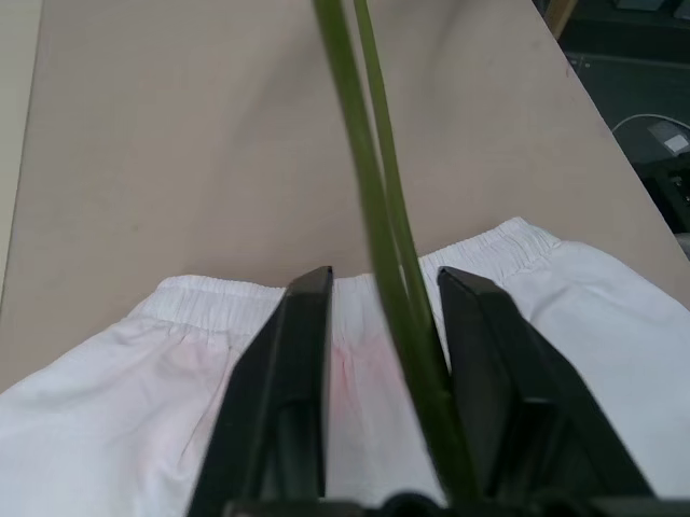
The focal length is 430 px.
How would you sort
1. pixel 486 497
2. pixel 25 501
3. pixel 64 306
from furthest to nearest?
pixel 64 306 → pixel 25 501 → pixel 486 497

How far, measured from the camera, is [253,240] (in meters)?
0.249

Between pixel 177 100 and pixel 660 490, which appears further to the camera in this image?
pixel 177 100

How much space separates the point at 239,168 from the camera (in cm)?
27.3

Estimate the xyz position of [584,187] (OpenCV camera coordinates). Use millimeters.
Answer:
(147, -44, 258)

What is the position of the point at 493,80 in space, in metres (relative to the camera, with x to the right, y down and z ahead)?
(0.105, -0.128, 0.298)

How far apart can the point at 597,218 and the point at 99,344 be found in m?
0.275

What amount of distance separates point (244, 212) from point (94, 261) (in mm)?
93

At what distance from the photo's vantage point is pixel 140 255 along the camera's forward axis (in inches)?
9.83

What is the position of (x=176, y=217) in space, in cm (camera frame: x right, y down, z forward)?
(-10.5, -2.7, 26.0)

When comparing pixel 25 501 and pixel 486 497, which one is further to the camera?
pixel 25 501

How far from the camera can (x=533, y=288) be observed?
0.205m

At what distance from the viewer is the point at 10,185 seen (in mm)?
279

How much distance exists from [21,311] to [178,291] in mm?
107

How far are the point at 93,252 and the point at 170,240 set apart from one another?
0.048 m

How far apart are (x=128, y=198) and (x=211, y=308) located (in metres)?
0.113

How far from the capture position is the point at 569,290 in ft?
0.658

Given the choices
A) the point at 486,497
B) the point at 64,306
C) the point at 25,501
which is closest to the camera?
the point at 486,497

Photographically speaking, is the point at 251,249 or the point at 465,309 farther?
the point at 251,249

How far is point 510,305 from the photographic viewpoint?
7.5cm

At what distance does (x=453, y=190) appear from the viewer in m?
0.257

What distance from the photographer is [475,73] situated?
0.989 ft
